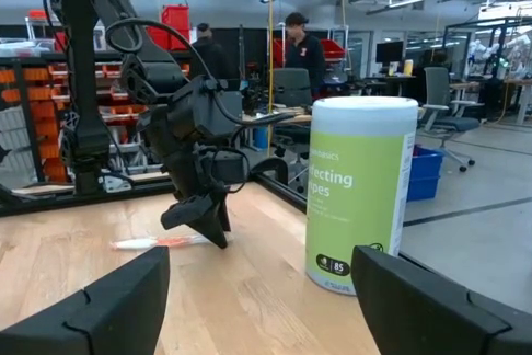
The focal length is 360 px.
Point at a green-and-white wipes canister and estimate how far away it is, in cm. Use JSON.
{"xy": [363, 126], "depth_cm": 33.6}
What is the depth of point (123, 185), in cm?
76.3
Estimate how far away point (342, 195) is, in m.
0.368
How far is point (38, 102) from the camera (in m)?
2.431
